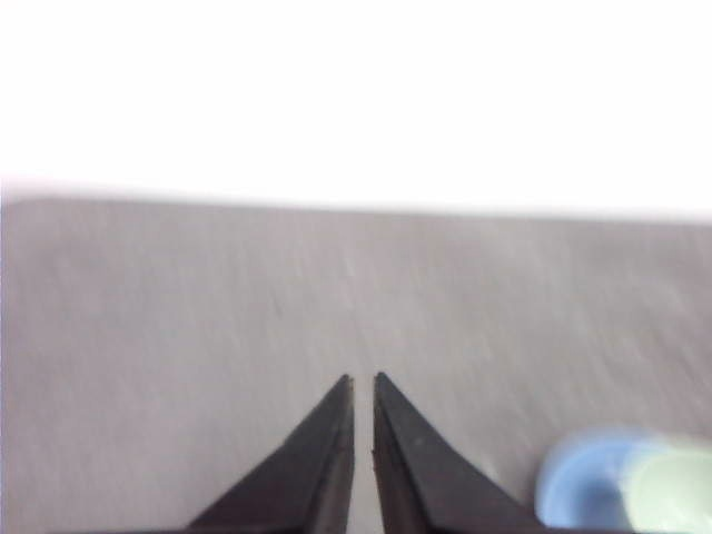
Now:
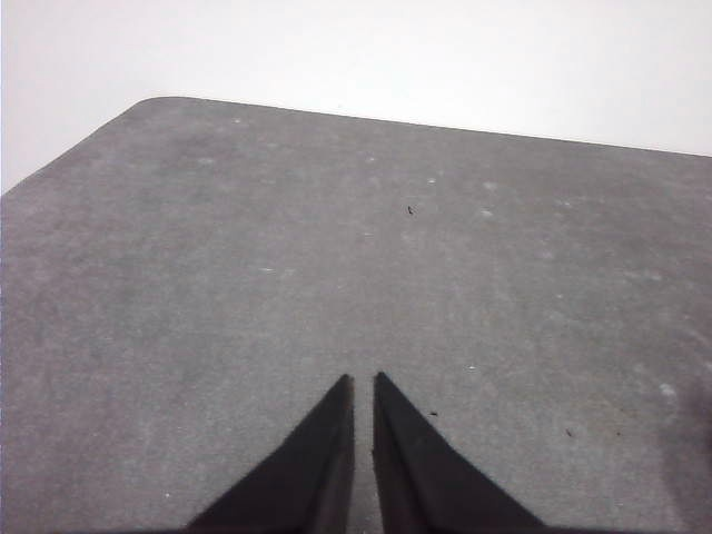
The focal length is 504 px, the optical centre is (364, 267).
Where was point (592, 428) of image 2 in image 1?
hidden
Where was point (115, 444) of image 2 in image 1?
out of view
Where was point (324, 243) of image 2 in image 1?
[188, 343]
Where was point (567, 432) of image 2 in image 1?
hidden
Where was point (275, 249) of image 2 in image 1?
[138, 358]
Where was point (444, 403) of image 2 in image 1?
hidden
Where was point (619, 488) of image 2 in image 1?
out of view
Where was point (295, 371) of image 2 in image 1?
[160, 493]
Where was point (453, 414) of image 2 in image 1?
hidden
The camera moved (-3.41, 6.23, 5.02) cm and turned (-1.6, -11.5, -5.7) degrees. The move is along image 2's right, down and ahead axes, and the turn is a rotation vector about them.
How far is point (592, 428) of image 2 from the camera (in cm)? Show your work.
Same point in image 1: hidden, so can't triangulate
Depth by eye ≈ 27.8 cm
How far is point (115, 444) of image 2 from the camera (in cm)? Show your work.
Same point in image 1: out of view, so can't triangulate
Depth by eye ≈ 23.9 cm
